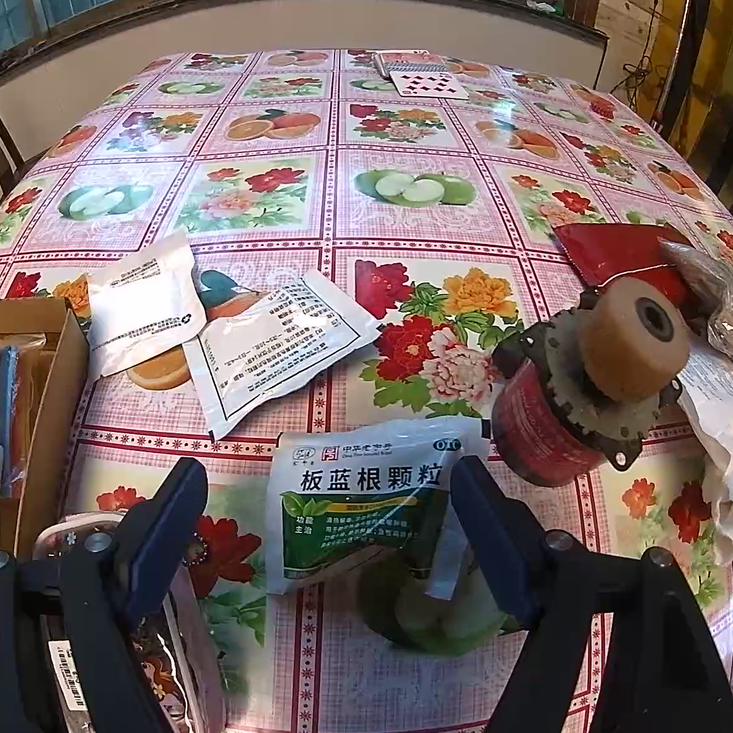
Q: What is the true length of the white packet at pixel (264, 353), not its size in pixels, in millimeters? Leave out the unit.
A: 84
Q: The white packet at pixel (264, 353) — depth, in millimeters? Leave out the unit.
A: 174
